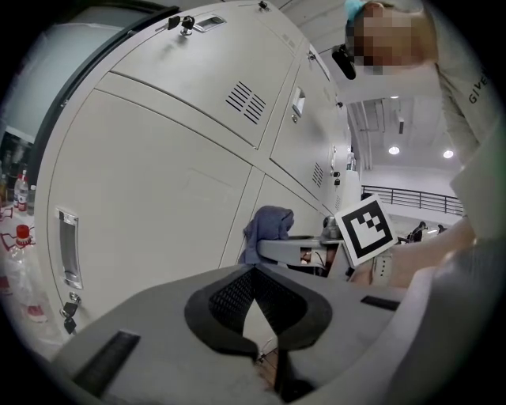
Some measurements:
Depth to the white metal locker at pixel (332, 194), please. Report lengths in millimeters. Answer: 460 mm or so.
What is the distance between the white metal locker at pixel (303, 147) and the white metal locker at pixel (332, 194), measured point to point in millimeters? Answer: Estimated: 298 mm.
